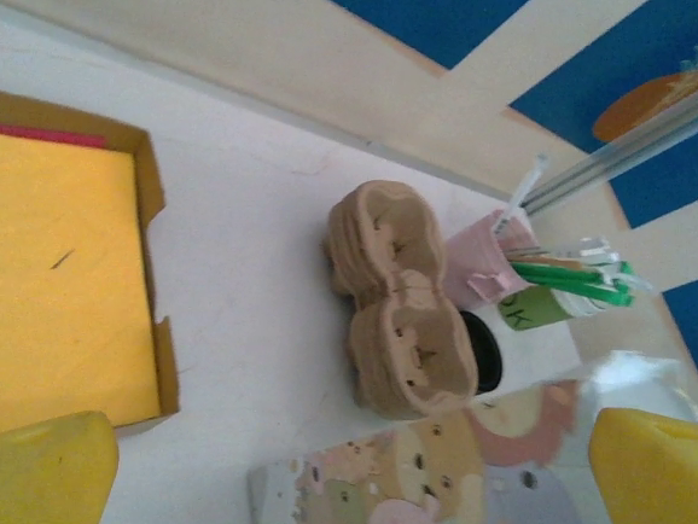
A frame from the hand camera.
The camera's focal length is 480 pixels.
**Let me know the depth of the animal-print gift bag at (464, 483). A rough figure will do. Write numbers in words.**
One hundred ninety-nine millimetres.

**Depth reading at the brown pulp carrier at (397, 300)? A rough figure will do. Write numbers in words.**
Four hundred fifteen millimetres.

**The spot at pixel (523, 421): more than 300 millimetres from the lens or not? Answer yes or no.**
No.

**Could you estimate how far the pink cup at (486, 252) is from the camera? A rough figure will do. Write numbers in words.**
Four hundred ninety-four millimetres.

